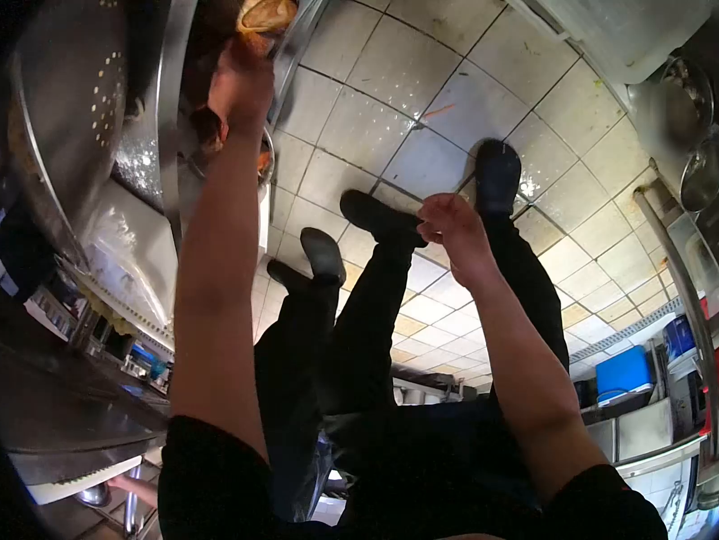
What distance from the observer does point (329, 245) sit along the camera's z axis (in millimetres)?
1021

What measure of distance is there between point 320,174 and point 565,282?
1.003 m

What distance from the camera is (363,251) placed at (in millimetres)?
1016

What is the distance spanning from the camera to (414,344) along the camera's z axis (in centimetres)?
155.3

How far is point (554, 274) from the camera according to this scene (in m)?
0.877

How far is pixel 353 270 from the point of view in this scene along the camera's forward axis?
3.621 ft

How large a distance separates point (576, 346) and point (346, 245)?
146.9 centimetres

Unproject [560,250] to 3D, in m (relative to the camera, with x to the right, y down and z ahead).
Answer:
(0.693, -0.060, 0.779)

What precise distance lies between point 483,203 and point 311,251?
63.0 cm

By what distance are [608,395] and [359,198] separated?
2.061m

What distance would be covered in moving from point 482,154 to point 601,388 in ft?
6.170

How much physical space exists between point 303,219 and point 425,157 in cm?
47.4

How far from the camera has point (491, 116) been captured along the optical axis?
1.730 feet

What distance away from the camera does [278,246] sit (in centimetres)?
111.2

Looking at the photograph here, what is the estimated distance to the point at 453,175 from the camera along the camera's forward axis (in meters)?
0.688

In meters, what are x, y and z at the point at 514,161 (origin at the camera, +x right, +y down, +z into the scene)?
(0.389, -0.273, 0.585)

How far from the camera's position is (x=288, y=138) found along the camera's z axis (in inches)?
27.84

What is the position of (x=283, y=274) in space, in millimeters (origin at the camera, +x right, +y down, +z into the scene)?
(-325, 19, 1163)
